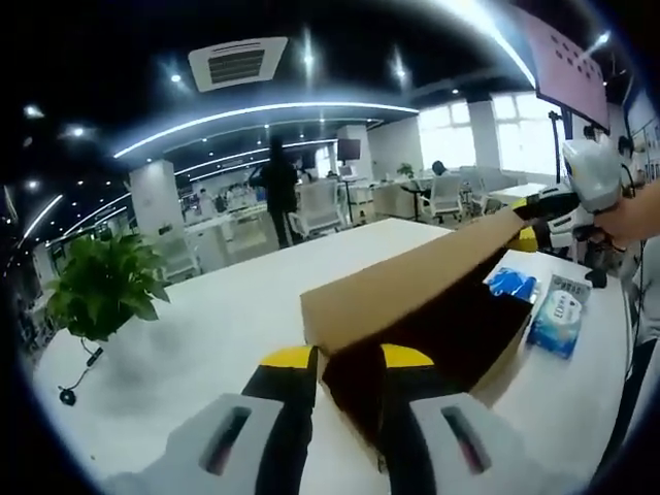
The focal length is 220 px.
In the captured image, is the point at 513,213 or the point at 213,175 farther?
the point at 213,175

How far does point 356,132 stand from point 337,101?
2139mm

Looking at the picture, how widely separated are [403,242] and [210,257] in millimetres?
2731

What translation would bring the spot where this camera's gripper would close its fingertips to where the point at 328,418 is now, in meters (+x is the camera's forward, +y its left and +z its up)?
(0.106, 0.017, -0.174)

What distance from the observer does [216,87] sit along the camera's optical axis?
170.6 centimetres

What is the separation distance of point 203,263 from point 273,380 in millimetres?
3084

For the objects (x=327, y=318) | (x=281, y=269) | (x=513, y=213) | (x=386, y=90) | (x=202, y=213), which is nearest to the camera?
(x=327, y=318)

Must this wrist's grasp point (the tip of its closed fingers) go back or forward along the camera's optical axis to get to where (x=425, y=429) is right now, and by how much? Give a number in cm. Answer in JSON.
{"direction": "back", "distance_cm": 8.0}

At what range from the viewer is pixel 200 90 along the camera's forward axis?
1621 mm

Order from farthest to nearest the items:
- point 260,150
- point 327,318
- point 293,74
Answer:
point 260,150, point 293,74, point 327,318

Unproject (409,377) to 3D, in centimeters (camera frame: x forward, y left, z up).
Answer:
(7.6, -2.7, -5.2)

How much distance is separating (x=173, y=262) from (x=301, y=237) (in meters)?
1.673

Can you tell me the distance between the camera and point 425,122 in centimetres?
443.2

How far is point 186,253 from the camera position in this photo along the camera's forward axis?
2.123 m

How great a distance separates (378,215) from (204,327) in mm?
4579

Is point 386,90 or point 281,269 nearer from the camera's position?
point 281,269

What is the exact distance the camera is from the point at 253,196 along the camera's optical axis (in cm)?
524.1

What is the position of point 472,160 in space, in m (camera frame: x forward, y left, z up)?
(3.780, -2.784, 1.945)

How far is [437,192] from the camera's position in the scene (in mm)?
2715

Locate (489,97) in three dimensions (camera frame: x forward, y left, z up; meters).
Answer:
(2.838, -2.990, 3.139)

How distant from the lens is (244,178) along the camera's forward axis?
525.2 centimetres

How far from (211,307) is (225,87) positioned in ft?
10.574

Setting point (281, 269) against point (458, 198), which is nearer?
point (281, 269)

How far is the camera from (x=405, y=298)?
12.2cm

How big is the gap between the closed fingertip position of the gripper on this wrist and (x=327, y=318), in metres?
0.016

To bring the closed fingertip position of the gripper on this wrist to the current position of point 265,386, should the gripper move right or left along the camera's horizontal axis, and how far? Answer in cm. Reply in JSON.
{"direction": "left", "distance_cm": 2.8}

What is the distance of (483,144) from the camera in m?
3.459
